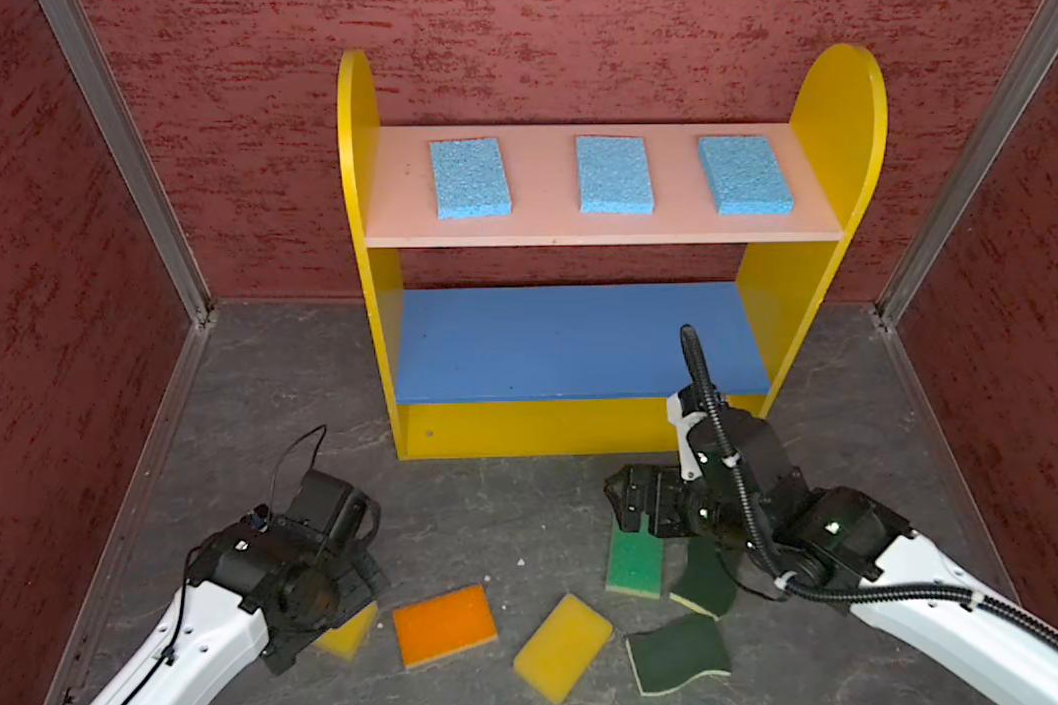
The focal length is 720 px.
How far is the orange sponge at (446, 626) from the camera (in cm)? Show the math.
Physical size ≈ 12.3 cm
Edges: (396, 639), (495, 612)
Size in pixels = √((495 − 396)² + (639 − 612)²) = 103 px
Depth = focal length × physical size / size in pixels = 720 × 12.3 / 103 = 86.0 cm
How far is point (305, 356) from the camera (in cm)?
117.6
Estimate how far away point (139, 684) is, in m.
0.47
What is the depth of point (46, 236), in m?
0.87
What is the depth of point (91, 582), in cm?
98.0
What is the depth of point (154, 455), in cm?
110.0
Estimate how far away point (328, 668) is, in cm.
86.0
